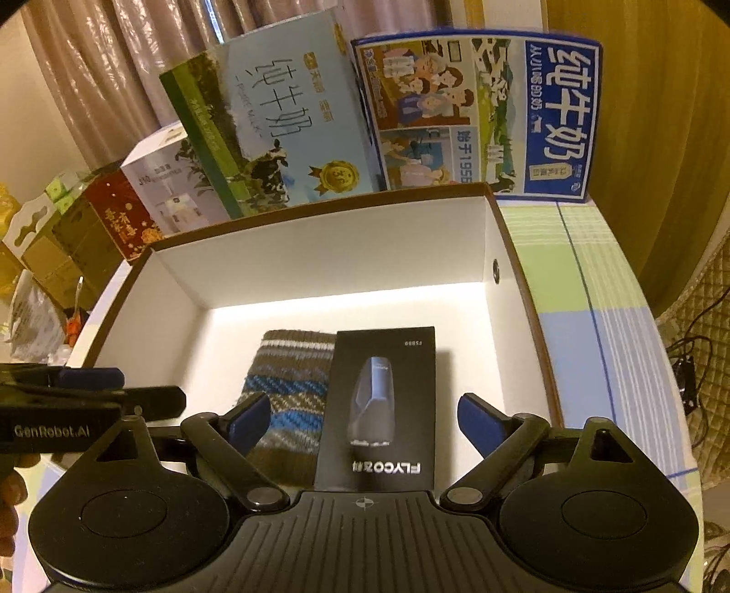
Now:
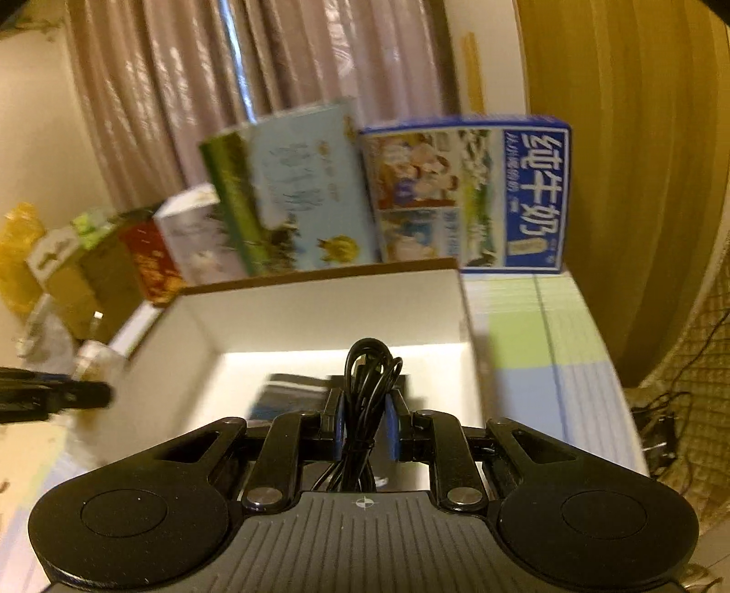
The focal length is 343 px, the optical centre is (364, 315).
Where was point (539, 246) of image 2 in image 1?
[563, 172]
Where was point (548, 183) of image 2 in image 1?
[575, 103]
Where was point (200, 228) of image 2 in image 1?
[172, 170]
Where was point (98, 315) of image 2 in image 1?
[81, 280]
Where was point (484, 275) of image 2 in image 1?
[503, 202]
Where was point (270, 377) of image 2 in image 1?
[266, 336]
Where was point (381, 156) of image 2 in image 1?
[381, 68]
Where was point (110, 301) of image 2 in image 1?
[90, 264]
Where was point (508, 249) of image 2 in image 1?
[529, 174]
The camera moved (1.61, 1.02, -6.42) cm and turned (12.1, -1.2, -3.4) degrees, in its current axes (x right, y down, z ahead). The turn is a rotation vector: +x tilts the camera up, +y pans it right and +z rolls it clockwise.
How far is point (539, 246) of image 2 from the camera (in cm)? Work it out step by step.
Match in image 1: (563, 172)
Lens distortion: too large to triangulate
Estimated depth ≈ 43.6 cm
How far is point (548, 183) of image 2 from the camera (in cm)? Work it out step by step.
Match in image 1: (575, 103)
Lens distortion: too large to triangulate
Estimated depth ≈ 37.5 cm
